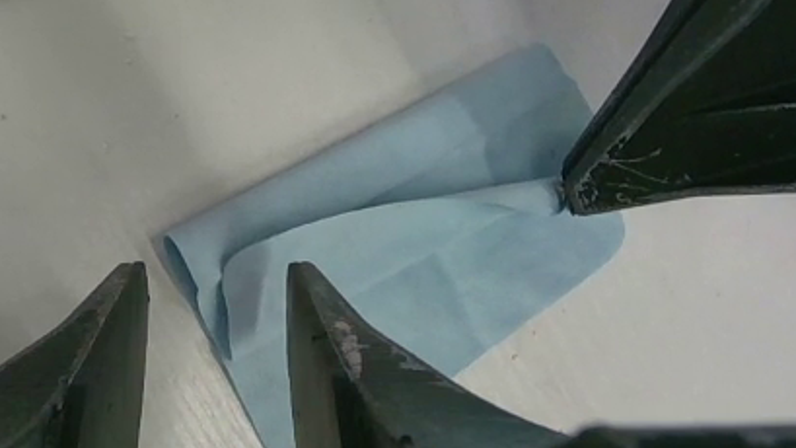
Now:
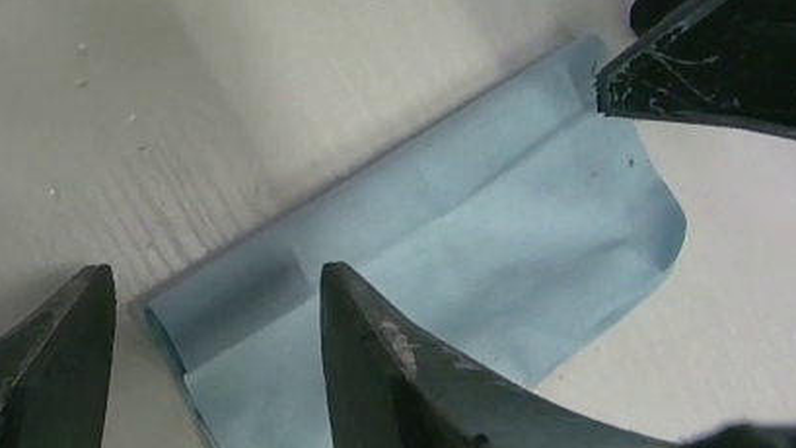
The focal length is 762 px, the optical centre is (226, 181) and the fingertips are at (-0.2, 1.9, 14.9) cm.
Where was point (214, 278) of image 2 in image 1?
[225, 216]
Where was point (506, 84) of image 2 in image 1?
[464, 81]
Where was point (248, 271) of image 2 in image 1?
[254, 213]
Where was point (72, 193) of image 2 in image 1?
[120, 148]
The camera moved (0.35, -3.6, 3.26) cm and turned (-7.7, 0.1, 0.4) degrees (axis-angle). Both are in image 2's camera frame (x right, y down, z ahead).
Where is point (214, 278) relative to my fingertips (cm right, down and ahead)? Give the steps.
Match in image 1: (225, 216)
Lens distortion: small
Without the rotation = (225, 216) rotated by (7.7, -0.1, -0.4) degrees = (224, 113)
Disparity in y = 113 - 278 = -165 px
Pixels from centre = 113 - 181 = -68 px
Depth = (focal length × move down - pixels from centre × move ahead) / disparity = (762 × (-3.6) - (-68) × 3.26) / (-165) = (-2743.2 - (-221.68)) / (-165) = -2521.52 / (-165) = 15.3 cm
Right of the camera = (x - centre x) × depth / focal length = (214 - 226) × 15.3 / 762 = -0.2 cm
Down from the camera = (y - centre y) × depth / focal length = (278 - 181) × 15.3 / 762 = 1.9 cm
Offset = (right, down, depth) - fingertips = (-0.2, 1.9, 15.3) - (-0.2, 1.9, 14.9) = (0.0, 0.0, 0.4) cm
If I closed now, would that point be between the fingertips? yes
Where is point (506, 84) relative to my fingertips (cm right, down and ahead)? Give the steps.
Match in image 1: (464, 81)
Lens distortion: small
Without the rotation = (464, 81) rotated by (7.7, -0.1, -0.4) degrees = (468, -27)
Disparity in y = -27 - 84 = -111 px
Pixels from centre = -27 - 181 = -208 px
Depth = (focal length × move down - pixels from centre × move ahead) / disparity = (762 × (-3.6) - (-208) × 3.26) / (-111) = (-2743.2 - (-678.08)) / (-111) = -2065.12 / (-111) = 18.6 cm
Right of the camera = (x - centre x) × depth / focal length = (506 - 226) × 18.6 / 762 = 6.8 cm
Down from the camera = (y - centre y) × depth / focal length = (84 - 181) × 18.6 / 762 = -2.4 cm
Offset = (right, down, depth) - fingertips = (6.8, -2.4, 18.6) - (-0.2, 1.9, 14.9) = (7.0, -4.3, 3.7) cm
If I closed now, would that point be between the fingertips? no
